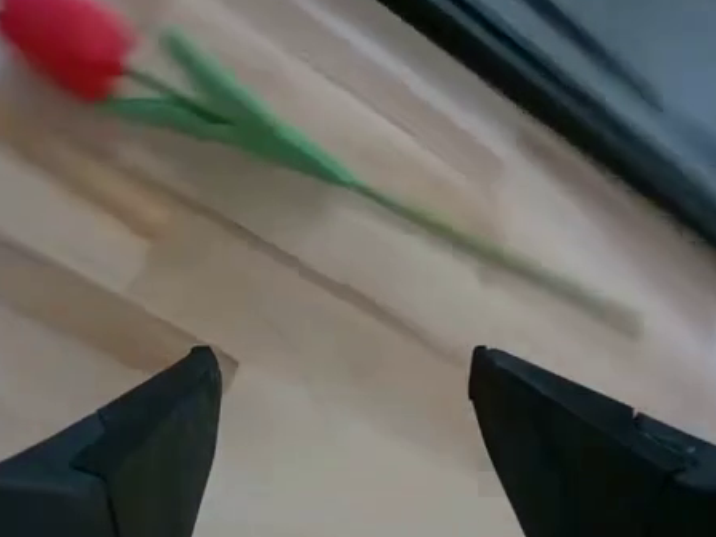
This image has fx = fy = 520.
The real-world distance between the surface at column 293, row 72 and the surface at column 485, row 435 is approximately 18.1 centimeters.
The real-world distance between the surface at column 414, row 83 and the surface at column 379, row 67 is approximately 1.9 centimeters.
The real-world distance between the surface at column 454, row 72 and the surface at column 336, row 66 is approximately 6.4 centimeters.
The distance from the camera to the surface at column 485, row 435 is 10.2 centimeters.
